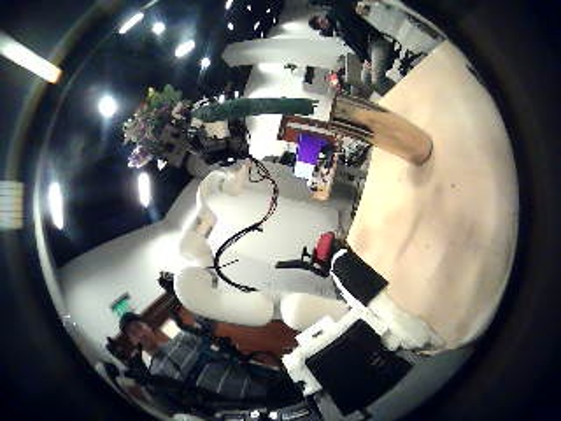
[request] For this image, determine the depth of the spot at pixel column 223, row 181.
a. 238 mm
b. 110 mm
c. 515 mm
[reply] c.
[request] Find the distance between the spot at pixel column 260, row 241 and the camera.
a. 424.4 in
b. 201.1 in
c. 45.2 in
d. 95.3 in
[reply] d.
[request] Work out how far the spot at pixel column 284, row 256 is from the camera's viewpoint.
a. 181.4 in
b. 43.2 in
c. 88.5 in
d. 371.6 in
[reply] c.
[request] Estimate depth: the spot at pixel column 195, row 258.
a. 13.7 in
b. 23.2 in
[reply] a.
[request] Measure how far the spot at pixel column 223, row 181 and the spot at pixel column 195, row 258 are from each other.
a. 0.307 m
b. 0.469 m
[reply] a.
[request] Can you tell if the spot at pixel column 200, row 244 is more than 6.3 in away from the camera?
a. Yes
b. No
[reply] a.
